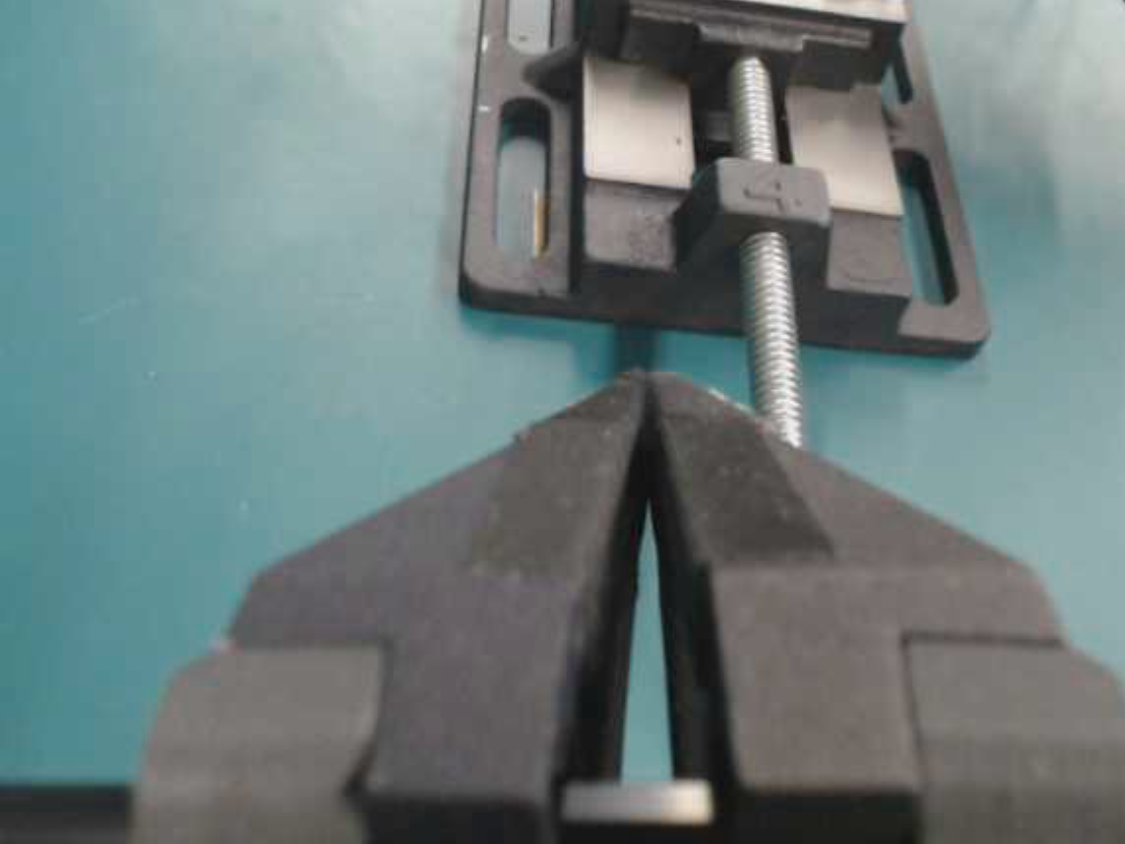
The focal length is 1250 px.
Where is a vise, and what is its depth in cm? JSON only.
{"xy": [589, 136], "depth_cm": 38.1}
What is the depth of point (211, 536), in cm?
31.0
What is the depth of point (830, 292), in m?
0.365
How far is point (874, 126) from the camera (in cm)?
41.4
